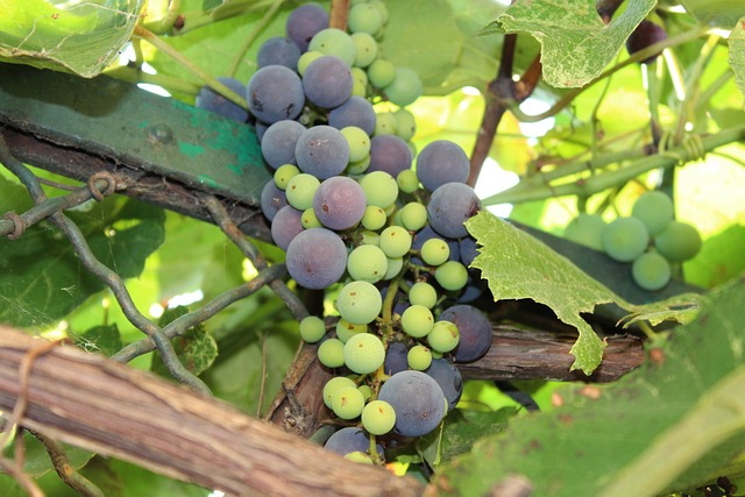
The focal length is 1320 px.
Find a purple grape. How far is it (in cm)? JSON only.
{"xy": [413, 402], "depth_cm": 31.1}
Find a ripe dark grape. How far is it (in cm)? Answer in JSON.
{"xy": [317, 258], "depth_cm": 32.8}
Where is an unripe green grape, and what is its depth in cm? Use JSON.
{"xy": [625, 239], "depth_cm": 42.1}
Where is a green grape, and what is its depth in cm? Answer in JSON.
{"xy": [334, 44], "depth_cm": 36.8}
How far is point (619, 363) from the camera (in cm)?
35.6
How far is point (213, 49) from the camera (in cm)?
41.5
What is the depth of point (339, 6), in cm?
38.5
